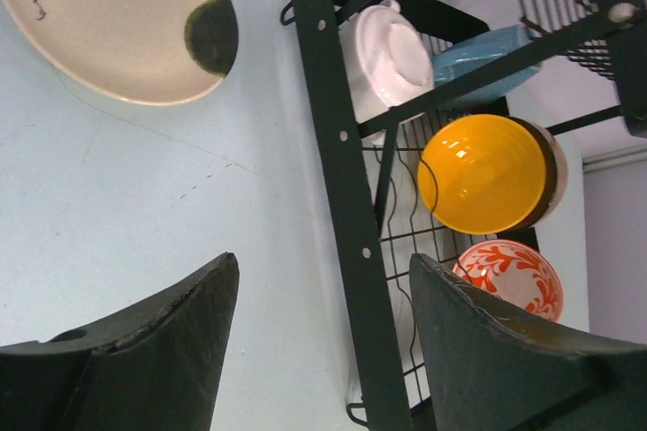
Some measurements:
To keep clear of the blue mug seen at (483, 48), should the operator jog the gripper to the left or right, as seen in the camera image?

Left.

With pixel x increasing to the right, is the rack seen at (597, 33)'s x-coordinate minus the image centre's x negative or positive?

Positive.

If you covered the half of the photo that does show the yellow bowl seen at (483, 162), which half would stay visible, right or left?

Left.

